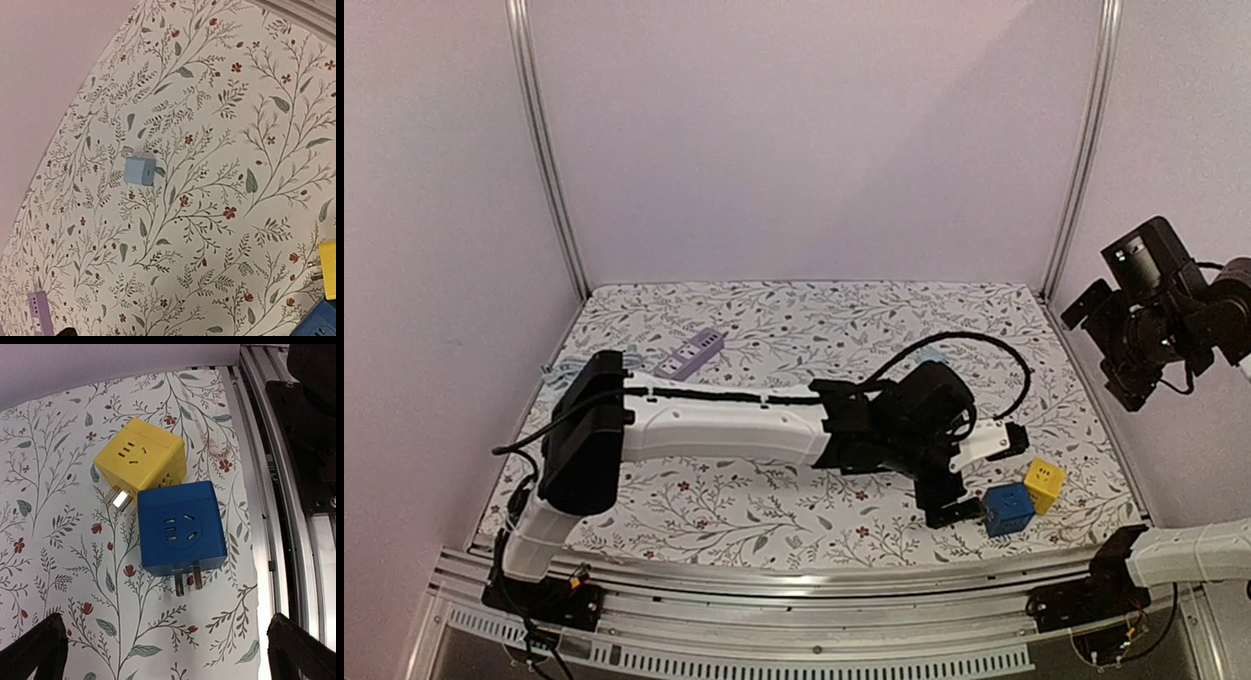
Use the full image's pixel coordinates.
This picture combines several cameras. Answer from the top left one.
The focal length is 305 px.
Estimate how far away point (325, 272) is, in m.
0.282
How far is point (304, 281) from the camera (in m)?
0.347
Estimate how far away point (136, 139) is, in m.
0.501
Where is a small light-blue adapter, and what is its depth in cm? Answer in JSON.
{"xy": [138, 170], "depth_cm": 45.7}
